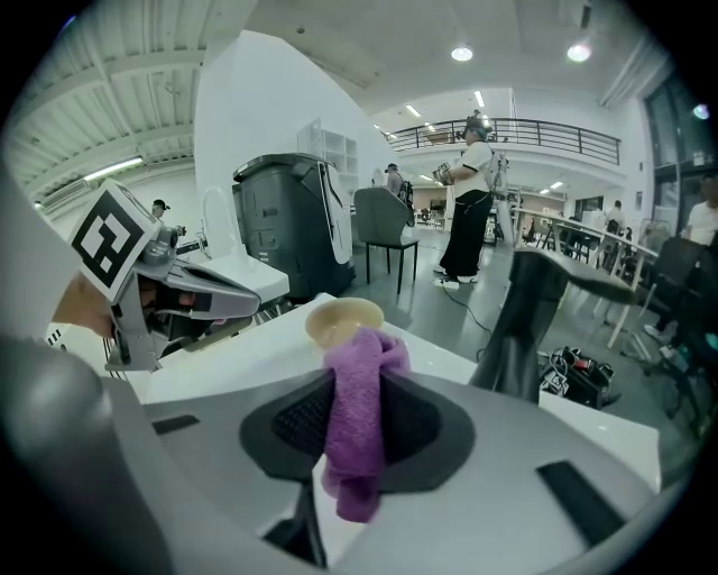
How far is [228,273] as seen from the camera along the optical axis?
1.908 ft

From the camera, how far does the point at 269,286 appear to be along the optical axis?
0.43 m

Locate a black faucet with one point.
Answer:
(518, 326)

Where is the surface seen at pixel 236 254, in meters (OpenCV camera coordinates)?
(-0.448, -0.108, 0.536)

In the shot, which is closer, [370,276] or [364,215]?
[364,215]

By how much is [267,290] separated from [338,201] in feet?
3.23

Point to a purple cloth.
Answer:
(362,382)

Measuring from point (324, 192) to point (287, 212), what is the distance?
0.31 metres

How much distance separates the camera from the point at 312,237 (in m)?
1.01

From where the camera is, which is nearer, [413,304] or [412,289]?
[413,304]

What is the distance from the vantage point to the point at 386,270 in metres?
1.79

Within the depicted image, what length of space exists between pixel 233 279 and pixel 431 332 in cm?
101.7

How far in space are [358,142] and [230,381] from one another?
342.0 centimetres

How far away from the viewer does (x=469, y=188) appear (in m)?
1.15

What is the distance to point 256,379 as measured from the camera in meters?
0.20

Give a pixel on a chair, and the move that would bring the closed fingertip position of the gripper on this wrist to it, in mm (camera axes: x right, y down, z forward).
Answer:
[385, 226], offset (190, -447, 1006)

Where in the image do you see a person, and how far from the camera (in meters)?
(467,202), 1.213 meters

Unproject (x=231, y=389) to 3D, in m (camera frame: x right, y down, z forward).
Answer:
(-0.178, 0.147, 0.181)

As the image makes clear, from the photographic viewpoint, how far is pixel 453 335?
2.969 feet

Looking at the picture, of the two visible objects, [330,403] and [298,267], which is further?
[298,267]

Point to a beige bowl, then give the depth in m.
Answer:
(343, 323), 0.283 m

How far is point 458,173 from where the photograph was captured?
113.8 cm

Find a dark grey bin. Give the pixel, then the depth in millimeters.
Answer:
(287, 230), 896 millimeters
